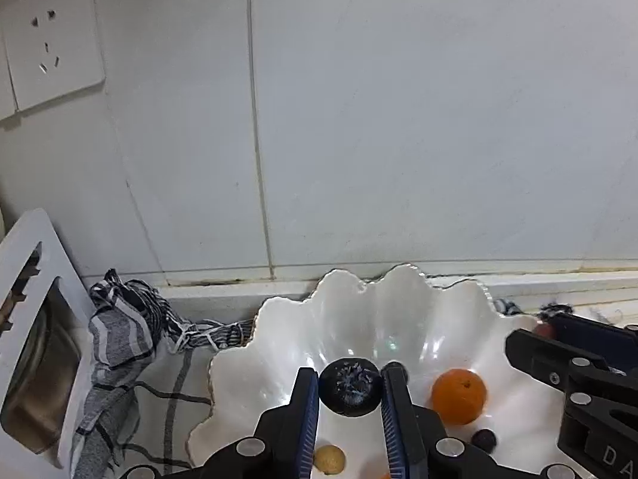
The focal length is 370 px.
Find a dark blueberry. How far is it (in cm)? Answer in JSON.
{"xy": [351, 388], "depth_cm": 11.6}
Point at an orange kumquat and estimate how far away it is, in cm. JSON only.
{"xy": [459, 396], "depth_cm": 26.2}
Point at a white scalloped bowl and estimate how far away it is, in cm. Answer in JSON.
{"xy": [258, 333], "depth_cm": 26.7}
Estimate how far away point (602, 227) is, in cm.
32.6
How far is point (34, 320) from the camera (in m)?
0.199
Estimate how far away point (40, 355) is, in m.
0.216
